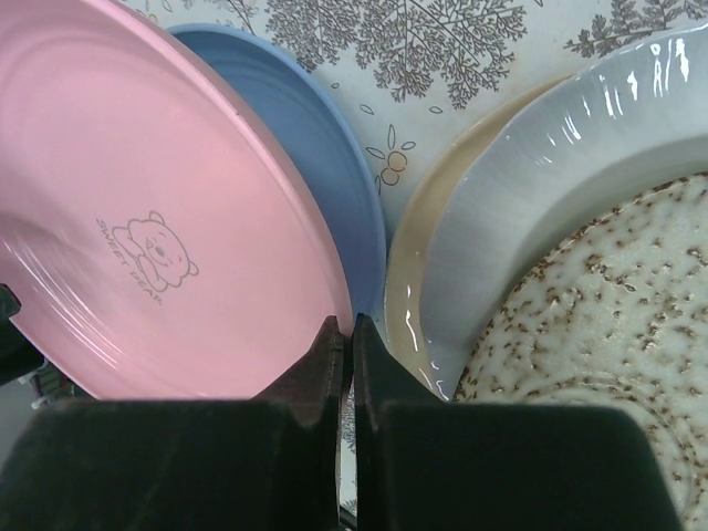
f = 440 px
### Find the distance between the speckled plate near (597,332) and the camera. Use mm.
148 millimeters

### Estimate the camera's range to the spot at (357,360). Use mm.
103 millimeters

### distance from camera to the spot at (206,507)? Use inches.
1.2 inches

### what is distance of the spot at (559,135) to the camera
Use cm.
13.1 centimeters

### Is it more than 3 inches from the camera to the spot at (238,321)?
yep

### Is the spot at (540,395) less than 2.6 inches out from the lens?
nope

